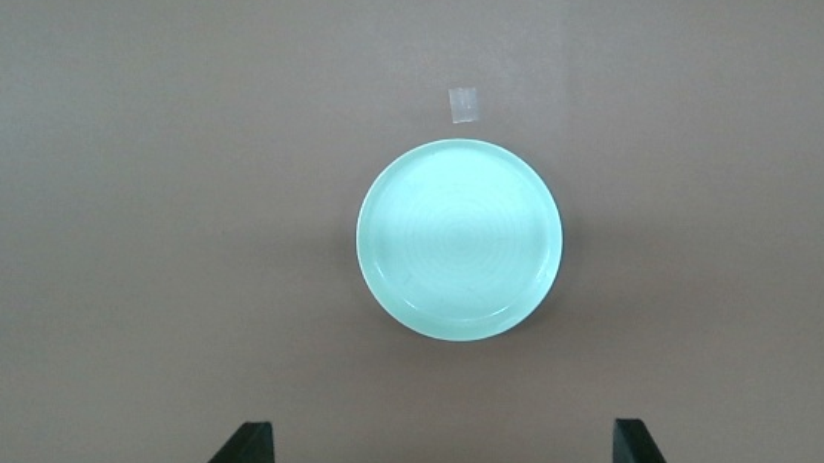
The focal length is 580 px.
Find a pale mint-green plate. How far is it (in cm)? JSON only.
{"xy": [460, 223], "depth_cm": 52.8}
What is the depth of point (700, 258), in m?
0.532
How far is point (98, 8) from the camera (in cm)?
50.3
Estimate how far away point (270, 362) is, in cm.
54.5
